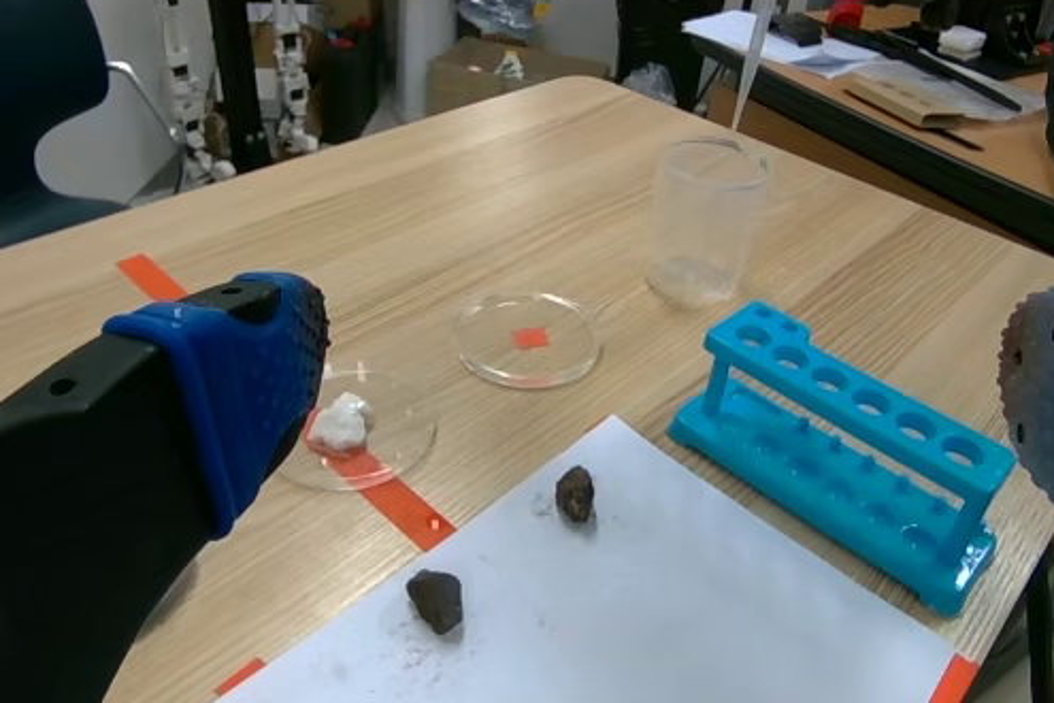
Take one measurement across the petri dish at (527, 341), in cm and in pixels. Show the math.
True span ≈ 9.0 cm
Edges: (456, 340), (599, 340)
Span in pixels = 599 − 456 = 143 px
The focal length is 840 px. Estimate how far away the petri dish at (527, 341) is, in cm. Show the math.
Depth = focal length × true span / span in pixels = 840 × 9.0 / 143 = 52.9 cm
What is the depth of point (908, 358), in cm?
55.0
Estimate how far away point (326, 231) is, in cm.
61.0
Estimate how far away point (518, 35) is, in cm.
243.4
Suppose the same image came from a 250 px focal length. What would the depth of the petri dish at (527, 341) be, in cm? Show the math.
Depth = focal length × true span / span in pixels = 250 × 9.0 / 143 = 15.7 cm
